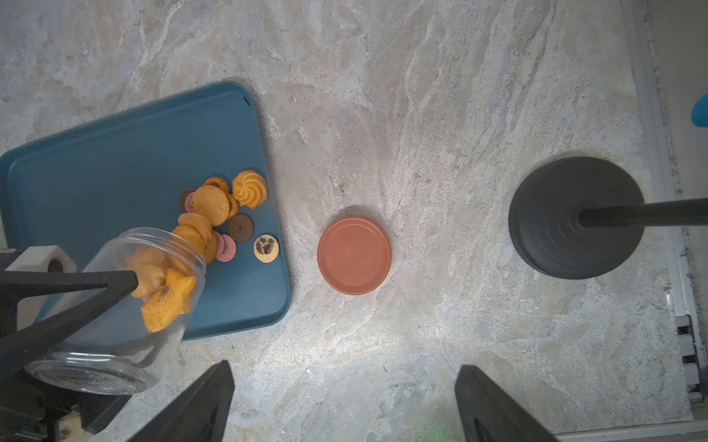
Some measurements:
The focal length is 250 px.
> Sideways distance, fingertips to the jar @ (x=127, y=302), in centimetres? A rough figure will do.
left by 17
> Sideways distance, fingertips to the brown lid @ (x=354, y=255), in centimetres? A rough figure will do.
right by 1
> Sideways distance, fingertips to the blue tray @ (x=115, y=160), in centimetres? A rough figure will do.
left by 30
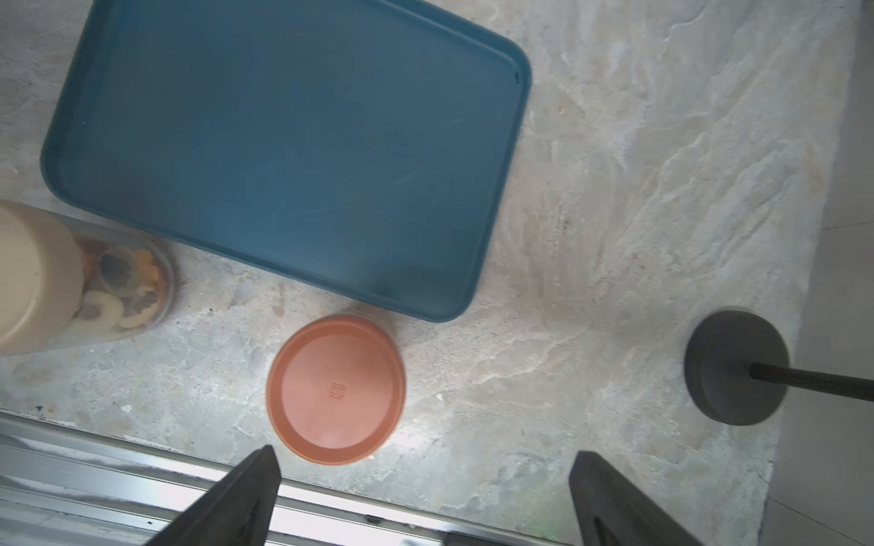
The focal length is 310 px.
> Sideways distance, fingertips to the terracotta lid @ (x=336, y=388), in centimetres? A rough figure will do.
left by 5
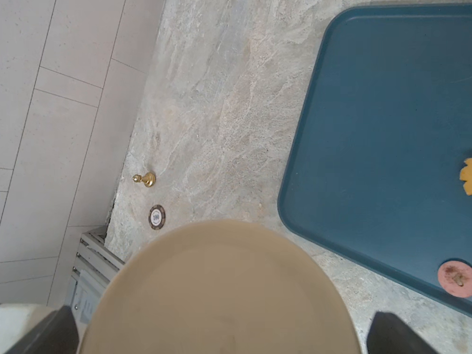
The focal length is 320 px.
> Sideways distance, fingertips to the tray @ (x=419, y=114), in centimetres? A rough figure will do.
right by 21
